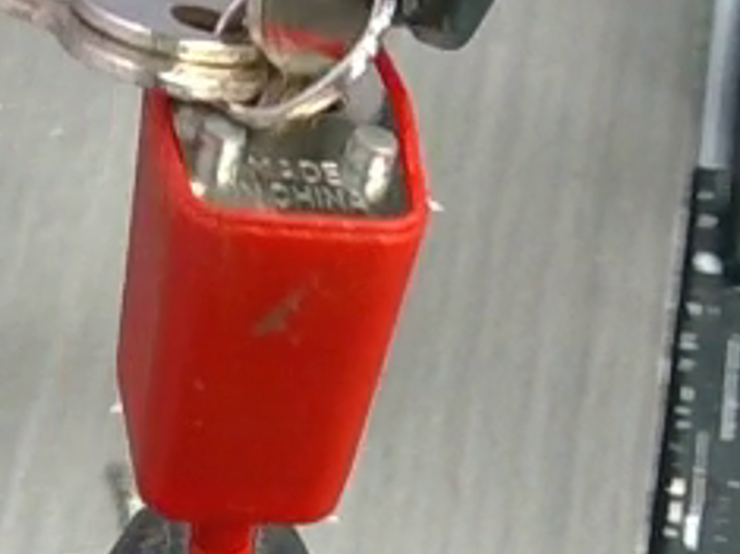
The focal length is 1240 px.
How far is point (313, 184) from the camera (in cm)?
8.2
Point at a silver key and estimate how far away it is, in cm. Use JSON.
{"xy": [130, 20], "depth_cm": 8.5}
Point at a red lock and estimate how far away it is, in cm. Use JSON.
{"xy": [256, 310], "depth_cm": 8.3}
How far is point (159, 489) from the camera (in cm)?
9.5
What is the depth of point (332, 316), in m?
0.084
